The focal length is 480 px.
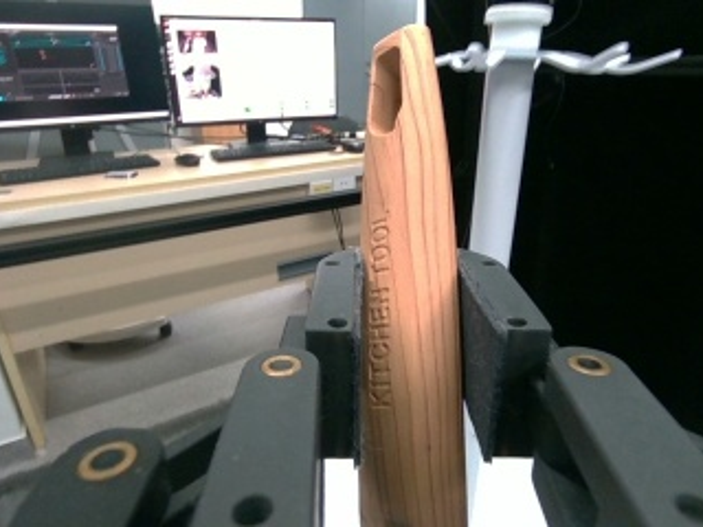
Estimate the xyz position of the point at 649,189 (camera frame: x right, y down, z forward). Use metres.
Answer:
(0.726, -0.180, 1.149)

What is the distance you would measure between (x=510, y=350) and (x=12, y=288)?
156.9 centimetres

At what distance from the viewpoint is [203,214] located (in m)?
1.185

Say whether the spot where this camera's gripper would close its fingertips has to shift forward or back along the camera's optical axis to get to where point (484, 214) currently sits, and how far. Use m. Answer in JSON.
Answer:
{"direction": "forward", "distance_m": 0.112}

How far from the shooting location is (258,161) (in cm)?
172.1

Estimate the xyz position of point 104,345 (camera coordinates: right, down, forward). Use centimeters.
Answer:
(-105.2, 35.1, 203.0)

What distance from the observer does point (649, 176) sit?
3.750ft

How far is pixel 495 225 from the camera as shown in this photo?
22.4 centimetres

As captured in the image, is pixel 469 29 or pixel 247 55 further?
pixel 247 55

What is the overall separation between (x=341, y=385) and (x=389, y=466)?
0.076 feet

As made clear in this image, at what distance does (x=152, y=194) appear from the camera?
1378 millimetres

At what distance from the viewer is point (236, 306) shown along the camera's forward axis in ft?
7.676

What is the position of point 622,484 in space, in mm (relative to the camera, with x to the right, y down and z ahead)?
(28, 23, 49)

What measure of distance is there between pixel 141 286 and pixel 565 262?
129.5 cm

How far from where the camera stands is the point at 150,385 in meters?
1.780

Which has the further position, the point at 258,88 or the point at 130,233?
the point at 258,88

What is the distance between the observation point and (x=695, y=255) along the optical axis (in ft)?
3.596

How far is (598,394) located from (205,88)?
1915 millimetres

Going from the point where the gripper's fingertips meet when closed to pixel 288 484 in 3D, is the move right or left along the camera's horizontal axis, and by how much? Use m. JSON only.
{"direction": "left", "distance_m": 0.017}

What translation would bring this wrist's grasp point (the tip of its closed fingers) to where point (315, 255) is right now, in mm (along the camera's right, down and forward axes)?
(-147, -31, 1683)

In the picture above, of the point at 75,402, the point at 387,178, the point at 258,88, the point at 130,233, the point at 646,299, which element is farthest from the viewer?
the point at 258,88

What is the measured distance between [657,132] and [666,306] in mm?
424

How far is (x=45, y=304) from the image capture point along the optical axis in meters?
1.371

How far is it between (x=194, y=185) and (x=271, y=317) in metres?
0.934

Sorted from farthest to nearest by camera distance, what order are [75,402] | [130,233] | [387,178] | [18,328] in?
[75,402] → [18,328] → [130,233] → [387,178]

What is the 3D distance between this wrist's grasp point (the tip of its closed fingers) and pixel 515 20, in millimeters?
127

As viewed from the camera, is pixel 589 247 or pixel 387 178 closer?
pixel 387 178
